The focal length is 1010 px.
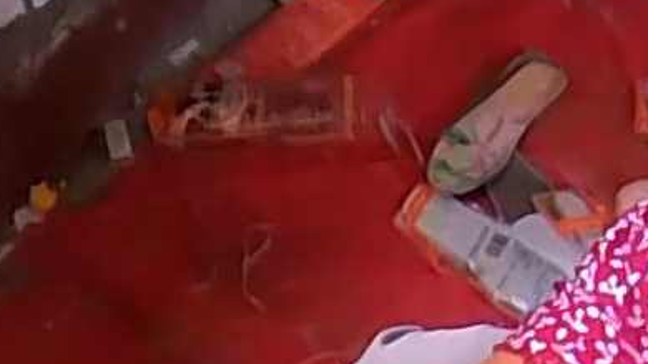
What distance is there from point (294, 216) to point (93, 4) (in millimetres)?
301

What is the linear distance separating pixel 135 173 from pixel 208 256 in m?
0.126

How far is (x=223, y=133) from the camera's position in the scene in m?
1.090

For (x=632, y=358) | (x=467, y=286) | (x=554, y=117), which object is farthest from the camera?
(x=554, y=117)

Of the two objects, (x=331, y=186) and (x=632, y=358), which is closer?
(x=632, y=358)

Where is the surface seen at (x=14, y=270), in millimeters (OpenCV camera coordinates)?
(-316, 90, 1022)

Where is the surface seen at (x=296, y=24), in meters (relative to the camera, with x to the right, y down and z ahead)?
(-0.033, -0.188, 1.193)

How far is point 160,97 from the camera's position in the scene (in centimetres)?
111.0

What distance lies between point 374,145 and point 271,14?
234 millimetres

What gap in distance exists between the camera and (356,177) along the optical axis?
3.464 feet

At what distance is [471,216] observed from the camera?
3.301 feet

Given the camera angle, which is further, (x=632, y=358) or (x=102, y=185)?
(x=102, y=185)

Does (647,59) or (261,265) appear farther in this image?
(647,59)

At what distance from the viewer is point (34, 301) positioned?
990 millimetres

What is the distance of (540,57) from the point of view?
1151 millimetres

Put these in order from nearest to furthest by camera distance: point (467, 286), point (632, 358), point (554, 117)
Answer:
point (632, 358), point (467, 286), point (554, 117)

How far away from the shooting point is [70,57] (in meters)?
1.025

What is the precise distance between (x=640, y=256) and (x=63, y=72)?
781 mm

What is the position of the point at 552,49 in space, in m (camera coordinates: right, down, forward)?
(0.265, -0.155, 1.179)

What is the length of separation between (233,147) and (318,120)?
9.8cm

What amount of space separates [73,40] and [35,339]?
301 mm

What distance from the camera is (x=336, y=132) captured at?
1.105 m

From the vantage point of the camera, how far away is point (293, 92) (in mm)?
1113
